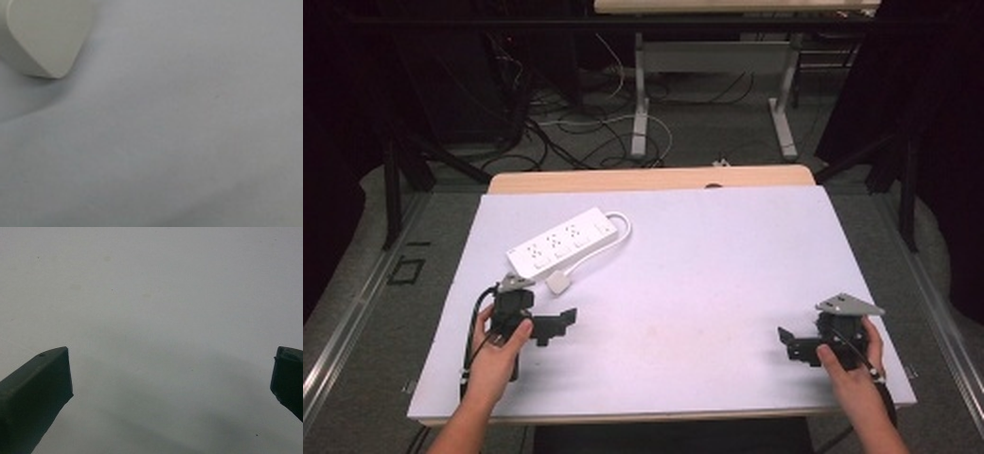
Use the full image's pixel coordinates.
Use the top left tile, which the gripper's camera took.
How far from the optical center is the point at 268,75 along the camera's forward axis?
6.87 inches

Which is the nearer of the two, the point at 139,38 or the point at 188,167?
the point at 188,167

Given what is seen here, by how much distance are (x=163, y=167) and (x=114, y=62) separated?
48 mm

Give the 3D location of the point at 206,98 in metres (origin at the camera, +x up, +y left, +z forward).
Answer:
(0.006, -0.023, 0.161)

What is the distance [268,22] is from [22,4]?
0.122 metres

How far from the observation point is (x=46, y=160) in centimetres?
13.2

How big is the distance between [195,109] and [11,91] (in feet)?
0.235

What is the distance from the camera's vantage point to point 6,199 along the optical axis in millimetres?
123

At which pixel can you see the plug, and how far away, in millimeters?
(38, 23), 127 millimeters

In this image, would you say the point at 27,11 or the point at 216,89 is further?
the point at 216,89

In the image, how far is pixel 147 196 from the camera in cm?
13.4

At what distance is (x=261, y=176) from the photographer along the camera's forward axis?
5.86 inches

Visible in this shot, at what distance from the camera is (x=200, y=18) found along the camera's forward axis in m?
0.182

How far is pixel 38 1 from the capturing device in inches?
4.96

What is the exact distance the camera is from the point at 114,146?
0.140 meters

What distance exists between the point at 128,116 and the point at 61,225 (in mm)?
48

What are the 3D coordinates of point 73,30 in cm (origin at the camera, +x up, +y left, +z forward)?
(3.0, 2.9, 14.1)
